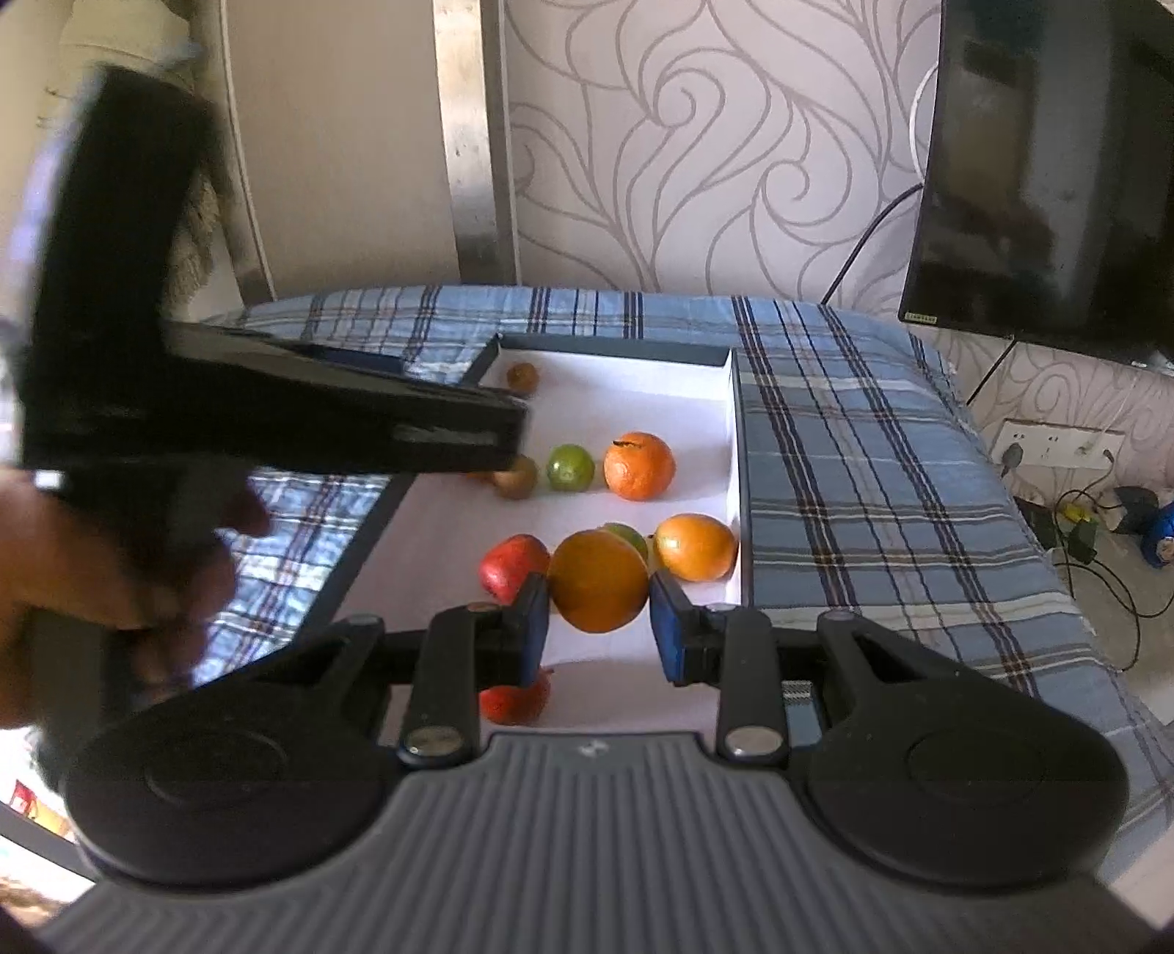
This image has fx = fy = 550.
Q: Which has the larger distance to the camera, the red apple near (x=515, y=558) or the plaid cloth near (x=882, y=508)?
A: The plaid cloth.
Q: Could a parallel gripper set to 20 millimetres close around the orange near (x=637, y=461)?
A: No.
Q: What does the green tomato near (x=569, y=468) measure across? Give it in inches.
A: ~1.0 inches.
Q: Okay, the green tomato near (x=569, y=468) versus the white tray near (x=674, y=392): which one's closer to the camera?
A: The green tomato.
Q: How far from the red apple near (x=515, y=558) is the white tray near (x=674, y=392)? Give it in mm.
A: ~194 millimetres.
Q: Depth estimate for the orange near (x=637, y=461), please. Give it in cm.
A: ~28.3 centimetres.
